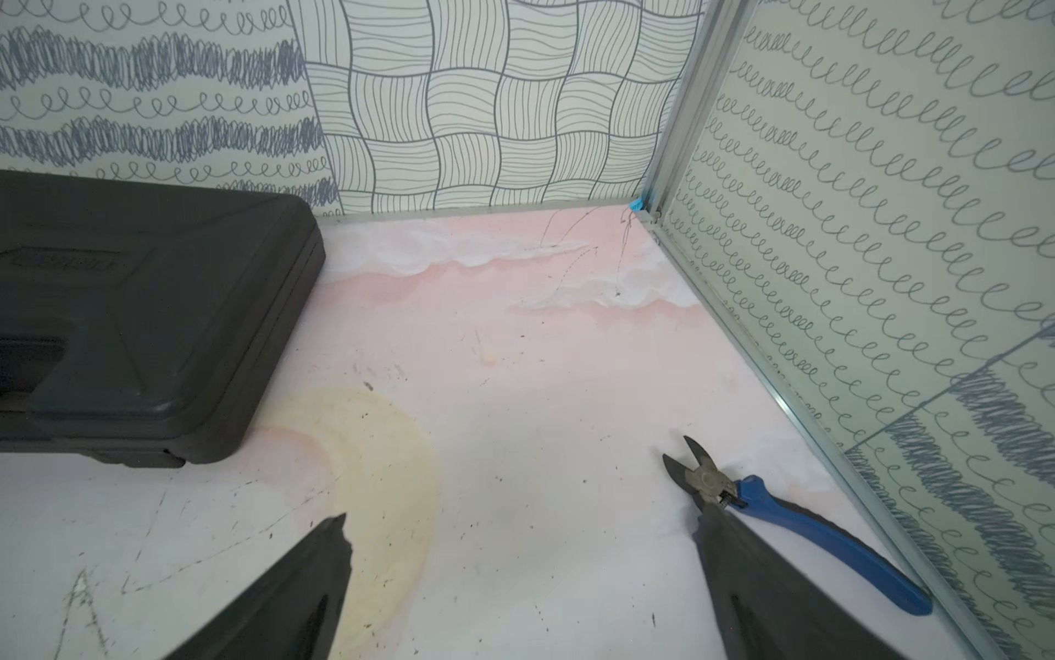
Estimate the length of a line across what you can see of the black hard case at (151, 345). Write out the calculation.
Physical span ≈ 19.1 cm
Opposite edges: (141, 467), (165, 185)
Span in the image = √((165 - 141)² + (467 - 185)²) = 283 px
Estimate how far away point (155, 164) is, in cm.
32.8
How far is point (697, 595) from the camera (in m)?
0.208
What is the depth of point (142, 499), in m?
0.205
